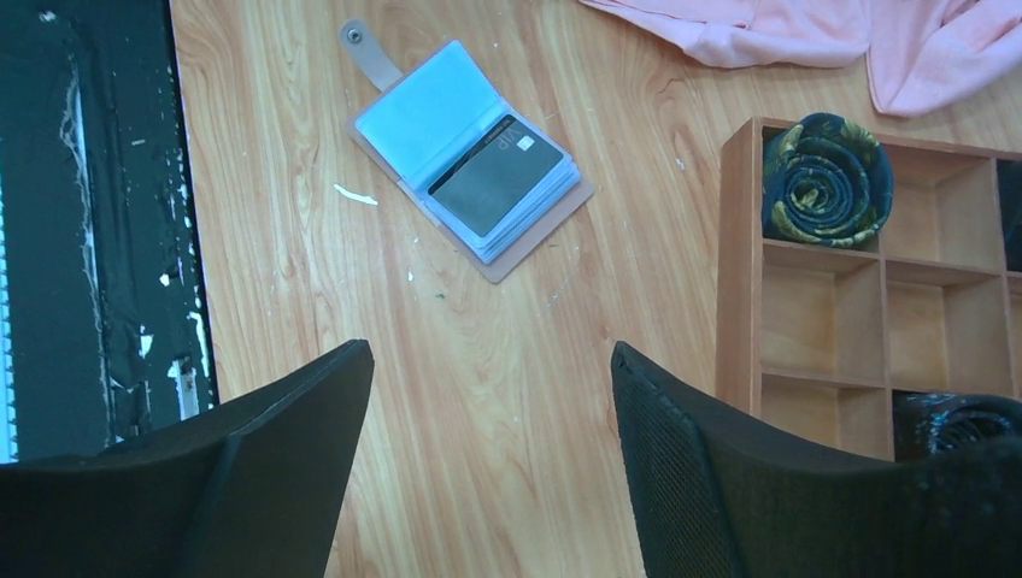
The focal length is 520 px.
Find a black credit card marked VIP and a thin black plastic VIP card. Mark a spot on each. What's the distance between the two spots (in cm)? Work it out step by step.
Black credit card marked VIP: at (505, 123), depth ≈ 37.3 cm
Thin black plastic VIP card: at (498, 171), depth ≈ 36.1 cm
Offset in the image plane ≈ 3.8 cm
Depth offset = 37.3 - 36.1 = 1.2 cm
Straight-line distance = sqrt(offset in the image plane^2 + depth offset^2) = sqrt(3.8^2 + 1.2^2) = 4.0 cm
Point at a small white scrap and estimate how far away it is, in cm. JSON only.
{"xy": [366, 199], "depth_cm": 37.0}
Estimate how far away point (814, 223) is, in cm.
34.3
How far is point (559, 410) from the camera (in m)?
0.350
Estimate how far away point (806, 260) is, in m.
0.357
